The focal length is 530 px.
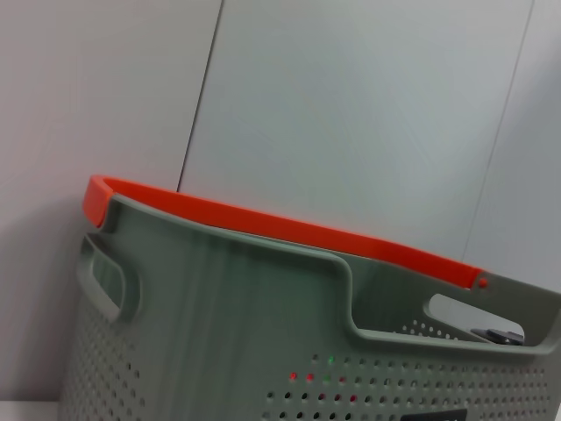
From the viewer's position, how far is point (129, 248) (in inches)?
12.16

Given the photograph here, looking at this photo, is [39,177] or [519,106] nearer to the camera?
[39,177]

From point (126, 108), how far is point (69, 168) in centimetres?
7.1

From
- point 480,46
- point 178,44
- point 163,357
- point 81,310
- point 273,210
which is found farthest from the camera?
point 480,46

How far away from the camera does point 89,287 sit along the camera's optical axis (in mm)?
354

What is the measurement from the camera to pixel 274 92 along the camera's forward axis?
1.734 feet

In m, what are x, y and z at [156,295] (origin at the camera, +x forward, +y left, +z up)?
(0.278, 0.062, -0.042)

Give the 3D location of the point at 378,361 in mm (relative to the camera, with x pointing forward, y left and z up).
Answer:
(292, -56, -81)

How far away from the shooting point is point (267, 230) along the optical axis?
0.535m

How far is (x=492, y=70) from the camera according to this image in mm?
665

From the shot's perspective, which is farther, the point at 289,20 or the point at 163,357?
the point at 289,20

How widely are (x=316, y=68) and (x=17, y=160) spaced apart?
293mm

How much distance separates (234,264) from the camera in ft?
0.811

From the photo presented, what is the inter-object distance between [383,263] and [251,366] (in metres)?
0.371

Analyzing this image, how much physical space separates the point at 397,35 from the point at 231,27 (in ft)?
0.647

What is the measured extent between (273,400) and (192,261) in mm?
81

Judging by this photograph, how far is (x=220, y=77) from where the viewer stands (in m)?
0.499

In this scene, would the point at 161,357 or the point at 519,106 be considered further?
the point at 519,106

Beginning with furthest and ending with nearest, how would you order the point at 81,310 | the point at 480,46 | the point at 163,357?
1. the point at 480,46
2. the point at 81,310
3. the point at 163,357

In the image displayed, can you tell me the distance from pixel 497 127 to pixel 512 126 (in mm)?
28

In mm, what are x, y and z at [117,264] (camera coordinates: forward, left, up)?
(305, 90, -29)

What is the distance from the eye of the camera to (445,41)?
0.621m

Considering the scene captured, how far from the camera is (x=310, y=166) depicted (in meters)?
0.564
